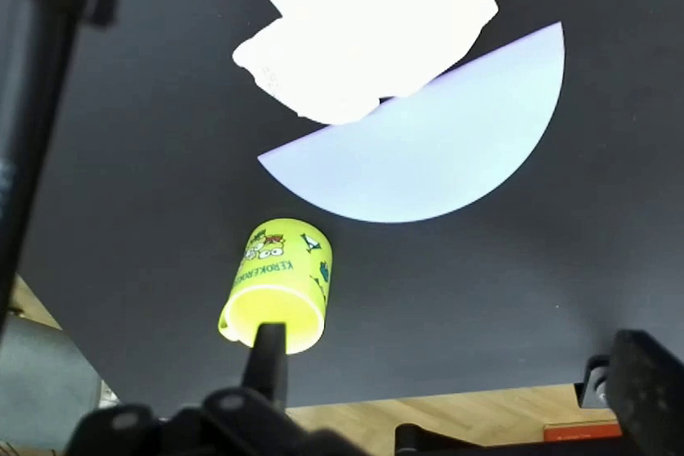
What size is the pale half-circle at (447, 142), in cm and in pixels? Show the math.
Physical size ≈ 22.5 cm
Endpoints: (312, 203), (559, 92)
Size in the image = sqrt((559 - 312)^2 + (203 - 92)^2) = 271 px
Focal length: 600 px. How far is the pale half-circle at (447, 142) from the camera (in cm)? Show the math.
Distance = focal length * physical size / size in the image = 600 * 22.5 / 271 = 49.8 cm
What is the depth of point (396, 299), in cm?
62.5
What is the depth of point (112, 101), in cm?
50.0
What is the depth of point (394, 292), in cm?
61.8
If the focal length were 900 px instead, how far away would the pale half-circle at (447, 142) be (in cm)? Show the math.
Distance = focal length * physical size / size in the image = 900 * 22.5 / 271 = 74.7 cm
